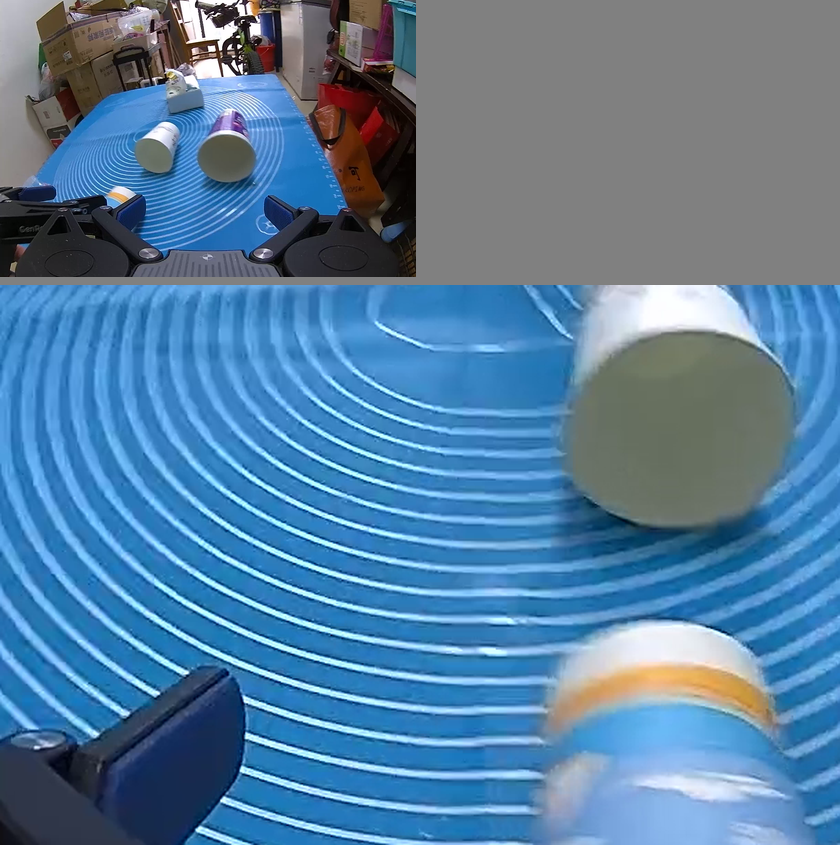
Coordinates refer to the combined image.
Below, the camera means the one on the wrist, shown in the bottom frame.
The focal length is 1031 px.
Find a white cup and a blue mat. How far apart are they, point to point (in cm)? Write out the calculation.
White cup: pixel (675, 406), depth ≈ 27.7 cm
Blue mat: pixel (69, 392), depth ≈ 33.8 cm
Gap across the image ≈ 20.6 cm
Depth gap = 33.8 − 27.7 = 6.1 cm
Distance = √(gap across the image² + depth gap²) = √(20.6² + 6.1²) = 21.5 cm
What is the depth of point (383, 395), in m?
0.343
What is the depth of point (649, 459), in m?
0.286
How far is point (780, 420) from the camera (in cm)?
28.1
